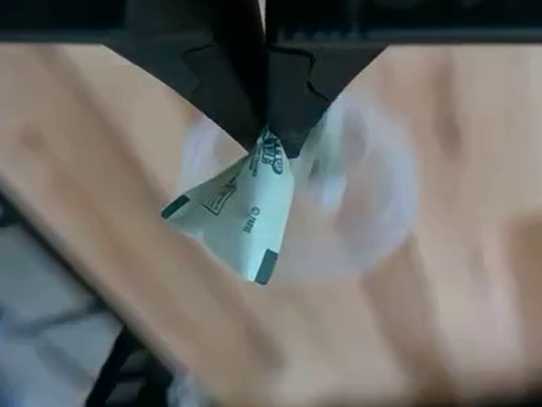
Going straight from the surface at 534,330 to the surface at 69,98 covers 0.34 m.
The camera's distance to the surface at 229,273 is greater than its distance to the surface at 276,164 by 0.21 m.
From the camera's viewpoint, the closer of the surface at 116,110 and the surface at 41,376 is the surface at 116,110.
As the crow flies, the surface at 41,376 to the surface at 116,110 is 2.23 m.
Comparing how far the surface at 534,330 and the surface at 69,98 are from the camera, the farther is the surface at 534,330.
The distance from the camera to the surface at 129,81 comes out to 0.23 m.
